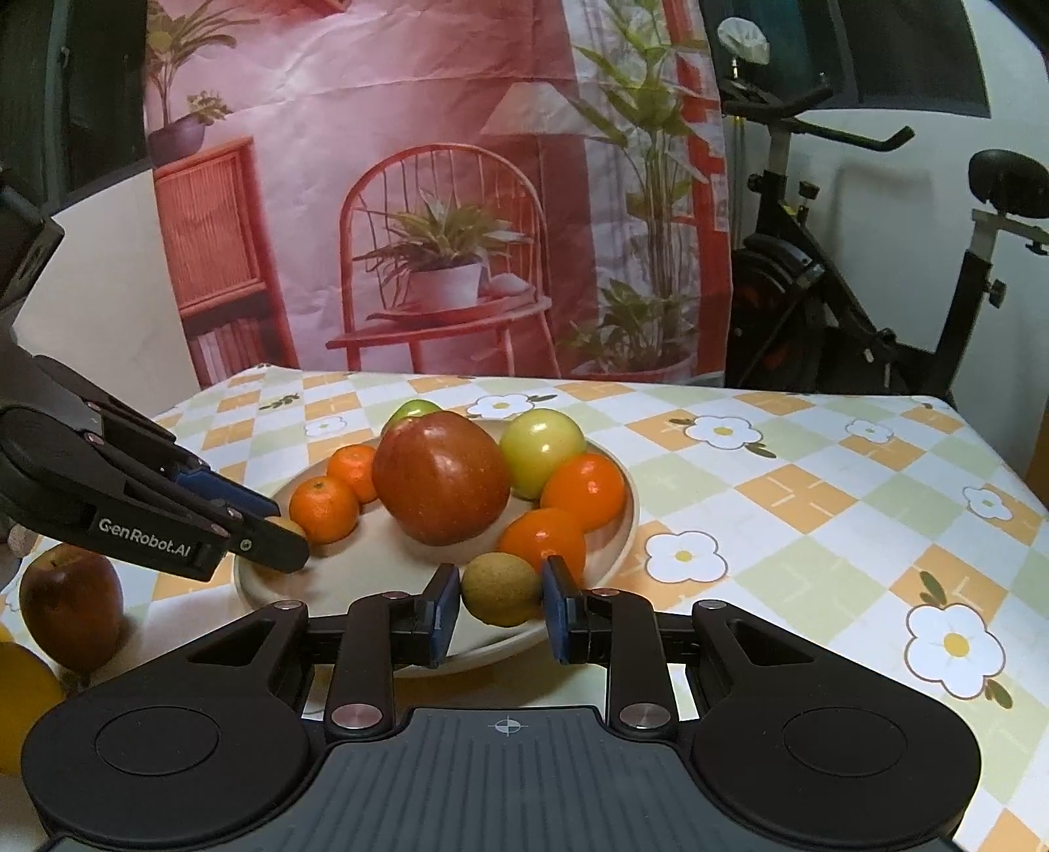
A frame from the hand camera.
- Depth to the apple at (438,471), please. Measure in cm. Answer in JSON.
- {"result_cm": 21.4}
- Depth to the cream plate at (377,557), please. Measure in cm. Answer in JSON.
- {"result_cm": 23.4}
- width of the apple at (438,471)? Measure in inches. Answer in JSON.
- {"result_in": 2.4}
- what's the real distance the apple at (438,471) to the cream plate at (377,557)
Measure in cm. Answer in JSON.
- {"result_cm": 5.9}
